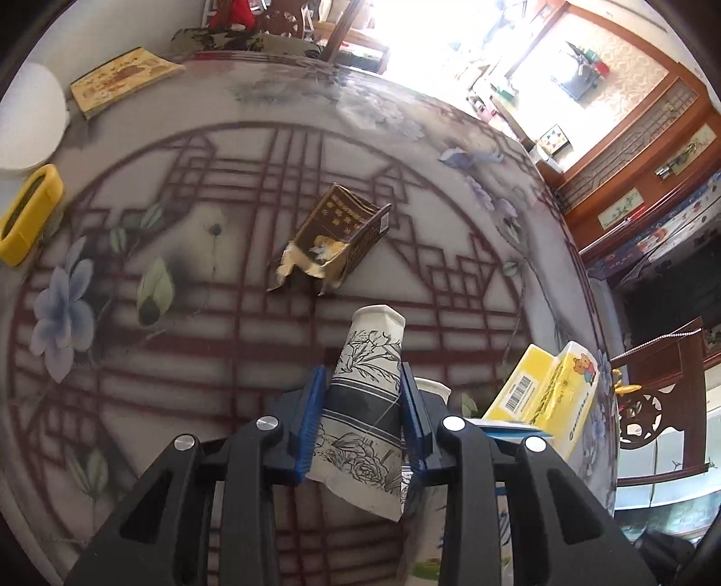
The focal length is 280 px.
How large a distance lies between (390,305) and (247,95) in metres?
0.28

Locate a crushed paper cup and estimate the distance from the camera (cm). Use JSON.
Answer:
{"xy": [365, 406], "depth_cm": 10.0}

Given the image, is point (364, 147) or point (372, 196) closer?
point (372, 196)

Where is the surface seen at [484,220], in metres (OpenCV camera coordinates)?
(0.131, -0.088, 0.264)

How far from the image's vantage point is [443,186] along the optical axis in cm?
26.0

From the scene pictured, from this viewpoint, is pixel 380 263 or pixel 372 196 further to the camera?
pixel 372 196

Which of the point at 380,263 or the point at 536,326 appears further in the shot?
the point at 536,326

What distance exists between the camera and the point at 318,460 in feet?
0.31

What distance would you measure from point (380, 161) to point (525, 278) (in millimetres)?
191

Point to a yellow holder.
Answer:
[27,212]

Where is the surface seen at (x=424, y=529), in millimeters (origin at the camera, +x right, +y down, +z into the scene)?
(40, 142, 129)

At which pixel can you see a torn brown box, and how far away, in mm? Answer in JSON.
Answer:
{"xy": [334, 235], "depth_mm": 166}

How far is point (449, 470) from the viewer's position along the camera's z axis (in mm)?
63

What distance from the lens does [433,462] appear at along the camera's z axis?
6.6cm

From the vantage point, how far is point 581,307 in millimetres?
292

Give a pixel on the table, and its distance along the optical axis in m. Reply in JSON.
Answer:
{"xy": [135, 361], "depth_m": 0.112}

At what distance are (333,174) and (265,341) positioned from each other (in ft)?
0.48

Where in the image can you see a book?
(122, 81)

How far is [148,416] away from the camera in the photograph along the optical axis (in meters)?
0.10

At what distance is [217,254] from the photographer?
0.15 metres

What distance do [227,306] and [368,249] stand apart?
3.66 inches

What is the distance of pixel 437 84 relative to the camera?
259.2 cm
